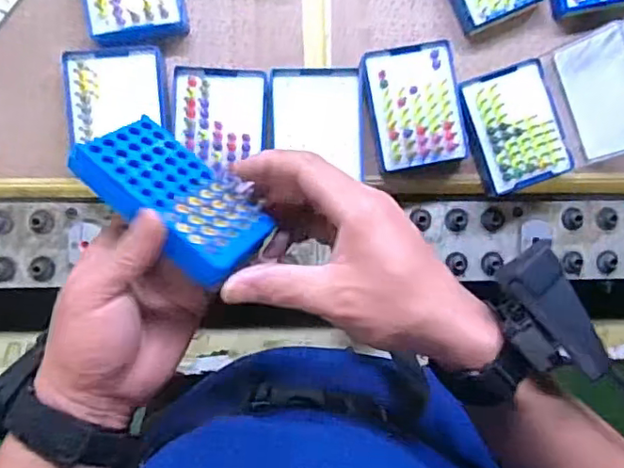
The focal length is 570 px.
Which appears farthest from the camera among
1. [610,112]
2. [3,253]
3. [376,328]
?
[3,253]

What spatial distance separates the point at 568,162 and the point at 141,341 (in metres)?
0.381

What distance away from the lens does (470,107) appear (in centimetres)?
49.5

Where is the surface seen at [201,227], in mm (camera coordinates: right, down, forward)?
(-62, -4, 336)

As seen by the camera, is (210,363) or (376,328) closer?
(376,328)

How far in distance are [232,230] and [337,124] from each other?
19.5 cm

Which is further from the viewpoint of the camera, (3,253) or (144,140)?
(3,253)

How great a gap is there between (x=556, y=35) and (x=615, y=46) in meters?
0.062

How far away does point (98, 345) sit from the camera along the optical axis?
1.091 ft

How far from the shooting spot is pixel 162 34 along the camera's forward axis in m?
0.501

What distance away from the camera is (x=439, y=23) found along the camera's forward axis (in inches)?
20.41

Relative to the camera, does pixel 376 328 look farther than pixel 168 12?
No

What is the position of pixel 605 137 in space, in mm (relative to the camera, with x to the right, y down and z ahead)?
(264, -86, 496)

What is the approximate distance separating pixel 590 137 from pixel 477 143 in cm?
10.9

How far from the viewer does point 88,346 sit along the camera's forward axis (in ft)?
1.084

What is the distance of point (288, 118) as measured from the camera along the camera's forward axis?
1.634ft

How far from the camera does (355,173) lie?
496 mm

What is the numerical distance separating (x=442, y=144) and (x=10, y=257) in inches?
15.76

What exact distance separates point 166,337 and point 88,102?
233mm

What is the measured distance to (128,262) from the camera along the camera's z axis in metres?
0.328

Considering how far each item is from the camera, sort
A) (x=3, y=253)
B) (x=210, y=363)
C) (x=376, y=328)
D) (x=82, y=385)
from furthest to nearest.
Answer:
(x=210, y=363), (x=3, y=253), (x=82, y=385), (x=376, y=328)

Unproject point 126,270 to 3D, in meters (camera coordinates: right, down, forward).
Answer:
(-0.103, 0.021, 0.330)

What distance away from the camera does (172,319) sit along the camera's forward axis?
1.236 ft
